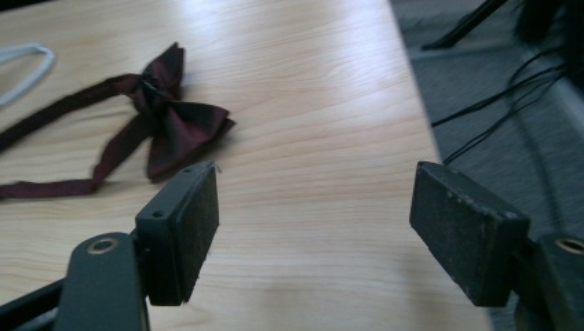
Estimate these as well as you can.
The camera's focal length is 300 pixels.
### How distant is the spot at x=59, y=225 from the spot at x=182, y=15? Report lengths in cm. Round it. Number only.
25

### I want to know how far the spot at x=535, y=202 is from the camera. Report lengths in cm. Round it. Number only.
77

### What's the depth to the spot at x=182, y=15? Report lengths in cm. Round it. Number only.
33

